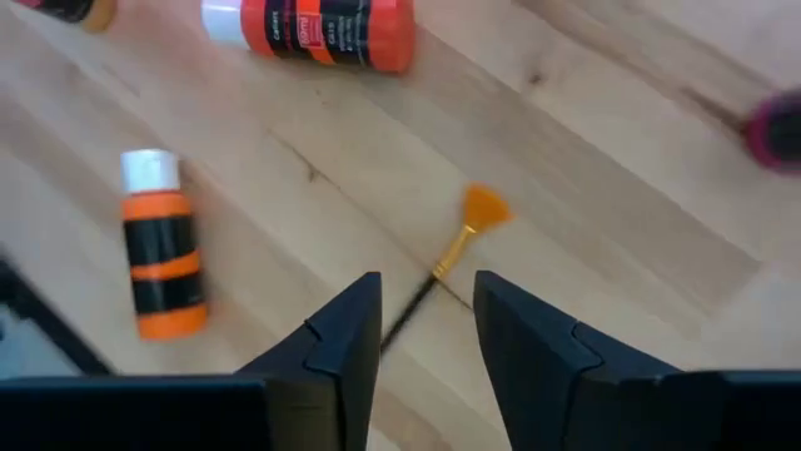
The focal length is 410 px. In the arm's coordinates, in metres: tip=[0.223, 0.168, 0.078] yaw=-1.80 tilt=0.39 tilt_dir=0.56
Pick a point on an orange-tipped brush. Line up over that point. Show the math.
Orange-tipped brush: pixel (488, 212)
Where the gripper would land: (473, 246)
Gap right in the picture ≈ 0.008 m
Gap up in the picture ≈ 0.016 m
Picture right, in the arm's axes = (cos(yaw), sin(yaw)) = (cos(-1.80), sin(-1.80)) = (-0.227, -0.974)
Picture up, in the arm's axes = (-sin(yaw), cos(yaw)) = (0.974, -0.227)
Move = gap right × picture right + gap up × picture up = 0.008 × (-0.227, -0.974) + 0.016 × (0.974, -0.227) = (0.014, -0.011) m
Goal = tip + move = (0.223, 0.168) + (0.014, -0.011) = (0.237, 0.157) m
Length of the move = √(0.014² + (-0.011)²) = 0.018 m
Lined up already (within 0.02 m)? 0.018 < 0.02, so yes
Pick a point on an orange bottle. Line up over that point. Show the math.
Orange bottle: pixel (157, 208)
Where the gripper would land: (473, 246)
Gap right in the picture ≈ -0.157 m
Gap up in the picture ≈ 0.016 m
Picture right, in the arm's axes = (cos(yaw), sin(yaw)) = (cos(-1.80), sin(-1.80)) = (-0.227, -0.974)
Picture up, in the arm's axes = (-sin(yaw), cos(yaw)) = (0.974, -0.227)
Move = gap right × picture right + gap up × picture up = -0.157 × (-0.227, -0.974) + 0.016 × (0.974, -0.227) = (0.051, 0.149) m
Goal = tip + move = (0.223, 0.168) + (0.051, 0.149) = (0.274, 0.317) m
Length of the move = √(0.051² + 0.149²) = 0.157 m
Lined up already (within 0.02 m)? 0.157 ≥ 0.02, so no
